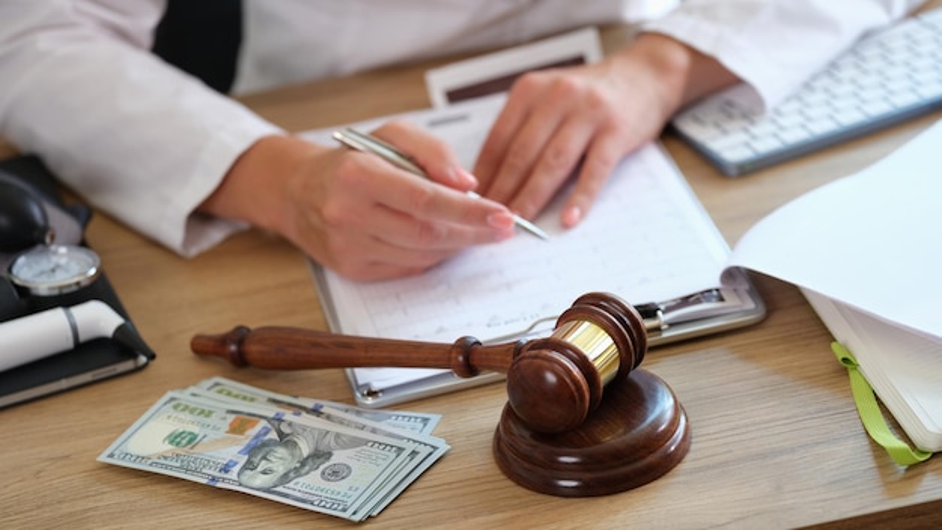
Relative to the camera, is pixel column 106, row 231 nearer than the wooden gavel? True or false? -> False
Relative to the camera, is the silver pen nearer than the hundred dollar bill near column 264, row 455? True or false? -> False
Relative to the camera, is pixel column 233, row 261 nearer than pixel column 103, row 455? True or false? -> False
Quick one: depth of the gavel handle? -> 38.2 inches
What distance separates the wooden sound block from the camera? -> 34.6 inches
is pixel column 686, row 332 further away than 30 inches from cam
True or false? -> True
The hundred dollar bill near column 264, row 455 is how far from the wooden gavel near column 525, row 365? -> 5.8 inches
